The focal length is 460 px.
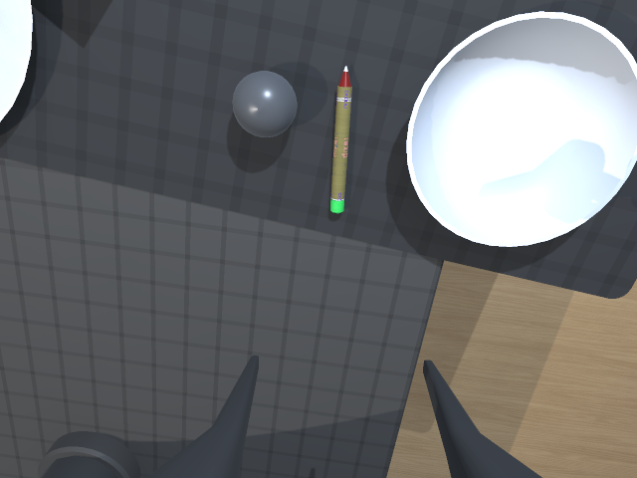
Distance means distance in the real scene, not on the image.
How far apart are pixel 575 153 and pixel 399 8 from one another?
146 mm

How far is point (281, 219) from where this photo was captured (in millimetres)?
337

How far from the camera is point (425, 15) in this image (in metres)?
0.280

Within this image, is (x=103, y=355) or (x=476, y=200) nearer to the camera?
(x=476, y=200)

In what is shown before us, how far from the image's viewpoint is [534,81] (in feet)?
0.944

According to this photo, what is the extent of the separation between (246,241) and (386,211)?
4.20 inches

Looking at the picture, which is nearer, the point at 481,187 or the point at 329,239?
the point at 481,187

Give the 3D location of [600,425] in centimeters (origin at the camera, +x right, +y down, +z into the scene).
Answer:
(84.6, 55.9, 138.1)

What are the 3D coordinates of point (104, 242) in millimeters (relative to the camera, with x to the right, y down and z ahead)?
(-165, 3, 354)

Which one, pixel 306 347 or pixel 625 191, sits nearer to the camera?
pixel 625 191

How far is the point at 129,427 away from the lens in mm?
427

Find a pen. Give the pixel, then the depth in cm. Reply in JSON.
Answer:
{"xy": [340, 142], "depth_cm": 30.4}

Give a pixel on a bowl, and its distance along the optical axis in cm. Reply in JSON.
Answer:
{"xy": [525, 129], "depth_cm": 29.9}

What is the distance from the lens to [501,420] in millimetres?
1394

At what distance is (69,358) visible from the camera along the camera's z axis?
0.399m

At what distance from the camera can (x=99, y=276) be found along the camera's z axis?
1.199ft

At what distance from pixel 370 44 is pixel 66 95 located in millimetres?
206

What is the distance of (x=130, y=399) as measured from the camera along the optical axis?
1.358ft

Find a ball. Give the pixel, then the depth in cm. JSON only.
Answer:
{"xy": [264, 104], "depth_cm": 26.7}

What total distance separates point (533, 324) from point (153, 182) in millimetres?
1196
